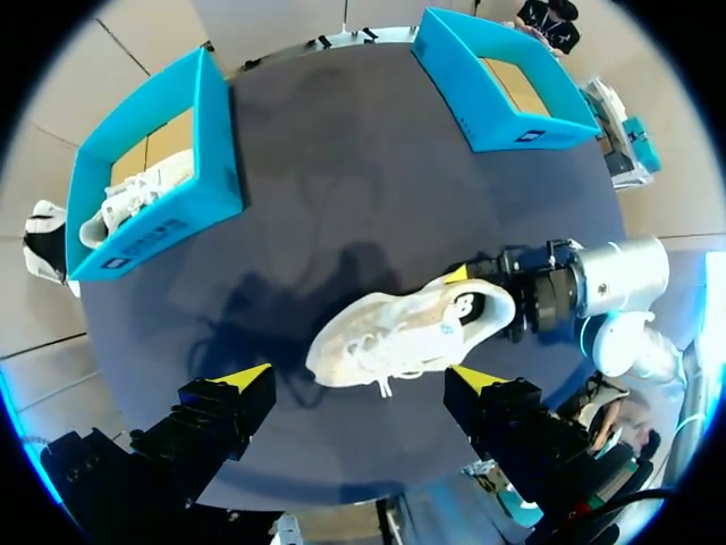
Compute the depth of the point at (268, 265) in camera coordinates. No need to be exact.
about 34 cm
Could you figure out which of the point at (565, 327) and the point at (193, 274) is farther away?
the point at (565, 327)
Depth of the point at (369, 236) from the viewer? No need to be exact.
about 35 cm
